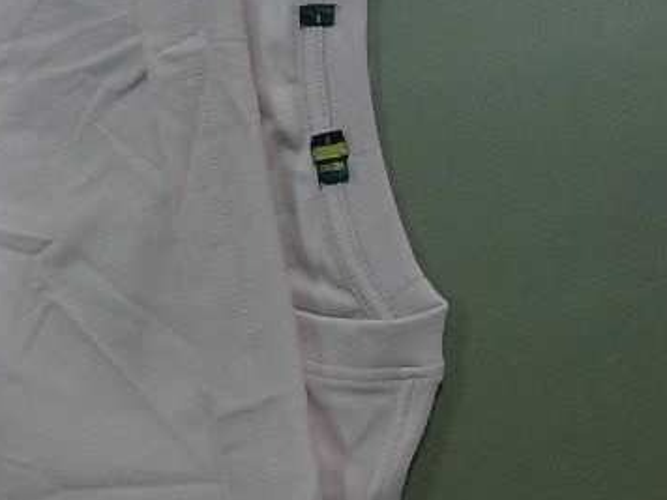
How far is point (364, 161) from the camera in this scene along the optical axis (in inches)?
11.64

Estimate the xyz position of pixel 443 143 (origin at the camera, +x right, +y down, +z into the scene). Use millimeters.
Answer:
(37, -36, 292)

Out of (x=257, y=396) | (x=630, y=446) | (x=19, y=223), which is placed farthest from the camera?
(x=19, y=223)

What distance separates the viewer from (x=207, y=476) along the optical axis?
29.9cm

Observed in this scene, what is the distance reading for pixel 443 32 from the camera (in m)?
0.294

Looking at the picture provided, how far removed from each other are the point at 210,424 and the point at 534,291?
119mm

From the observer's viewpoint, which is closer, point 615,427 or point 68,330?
point 615,427

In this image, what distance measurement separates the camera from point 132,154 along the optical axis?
0.312 metres

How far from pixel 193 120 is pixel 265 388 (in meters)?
0.097

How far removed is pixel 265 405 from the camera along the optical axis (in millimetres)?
295

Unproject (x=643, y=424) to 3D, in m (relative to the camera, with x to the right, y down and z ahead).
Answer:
(0.097, 0.054, 0.273)

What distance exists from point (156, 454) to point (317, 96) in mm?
138

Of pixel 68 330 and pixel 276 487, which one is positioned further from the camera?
pixel 68 330

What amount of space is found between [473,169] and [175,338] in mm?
118

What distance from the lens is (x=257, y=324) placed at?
0.976 ft

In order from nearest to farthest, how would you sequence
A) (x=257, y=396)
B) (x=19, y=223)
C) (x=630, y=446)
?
(x=630, y=446), (x=257, y=396), (x=19, y=223)

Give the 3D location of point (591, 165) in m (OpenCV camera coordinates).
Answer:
(0.083, -0.027, 0.281)

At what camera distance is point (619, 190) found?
0.915 ft

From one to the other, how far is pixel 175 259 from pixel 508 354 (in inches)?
4.70

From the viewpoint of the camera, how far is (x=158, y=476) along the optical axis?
11.92 inches

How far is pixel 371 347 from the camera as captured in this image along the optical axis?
0.289m

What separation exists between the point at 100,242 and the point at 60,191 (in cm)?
2.5
